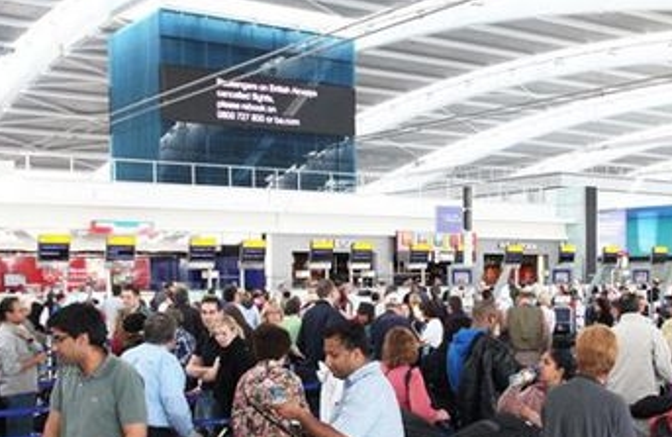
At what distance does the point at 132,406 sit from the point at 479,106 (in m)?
37.3

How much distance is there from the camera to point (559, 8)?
23.5m

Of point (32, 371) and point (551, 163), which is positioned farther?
point (551, 163)

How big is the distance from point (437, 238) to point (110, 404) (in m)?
17.8

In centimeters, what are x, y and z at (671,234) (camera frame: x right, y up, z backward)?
(1110, -46, -3210)

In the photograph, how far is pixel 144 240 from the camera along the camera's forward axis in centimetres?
2244

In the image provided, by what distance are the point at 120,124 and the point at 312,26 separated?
5.80 metres

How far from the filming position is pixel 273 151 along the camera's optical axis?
26668mm

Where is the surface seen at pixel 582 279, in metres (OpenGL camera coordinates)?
(7.64, -1.85, -30.24)

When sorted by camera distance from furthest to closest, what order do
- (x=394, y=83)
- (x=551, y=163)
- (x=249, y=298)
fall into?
1. (x=551, y=163)
2. (x=394, y=83)
3. (x=249, y=298)

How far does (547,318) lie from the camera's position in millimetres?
10230

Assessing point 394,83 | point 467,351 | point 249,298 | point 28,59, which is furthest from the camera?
point 394,83

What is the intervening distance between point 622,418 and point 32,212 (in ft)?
63.0

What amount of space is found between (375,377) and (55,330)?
1.30 metres

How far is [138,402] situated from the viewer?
4.26 metres

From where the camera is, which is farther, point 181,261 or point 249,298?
point 181,261

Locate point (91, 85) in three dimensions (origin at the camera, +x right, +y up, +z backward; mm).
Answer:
(-8400, 4563, -37375)

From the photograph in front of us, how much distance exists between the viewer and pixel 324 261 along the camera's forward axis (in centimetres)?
2499

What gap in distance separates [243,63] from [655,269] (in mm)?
13463

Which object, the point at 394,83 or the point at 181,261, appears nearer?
the point at 181,261

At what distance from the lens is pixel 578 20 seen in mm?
28123

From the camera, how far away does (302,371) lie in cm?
894

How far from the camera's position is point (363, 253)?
2558 cm
